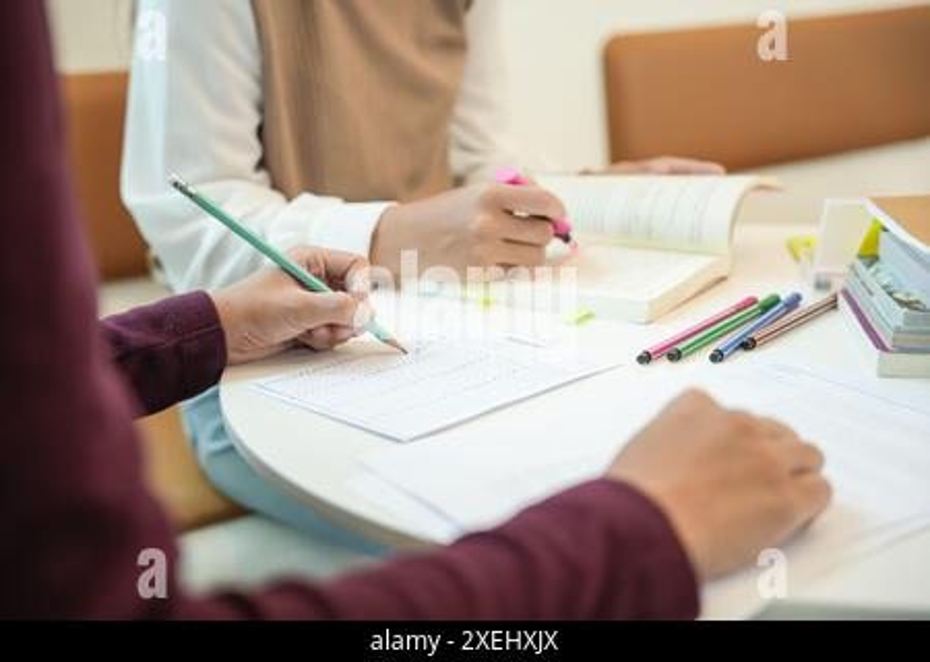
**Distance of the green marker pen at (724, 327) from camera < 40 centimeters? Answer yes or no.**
No.

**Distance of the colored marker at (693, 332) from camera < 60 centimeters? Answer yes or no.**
No.

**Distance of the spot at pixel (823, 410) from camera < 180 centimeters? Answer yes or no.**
Yes.

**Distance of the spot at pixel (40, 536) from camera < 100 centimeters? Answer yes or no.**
Yes.

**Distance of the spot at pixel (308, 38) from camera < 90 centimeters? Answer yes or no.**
No.

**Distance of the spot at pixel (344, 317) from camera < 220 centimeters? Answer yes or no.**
Yes.

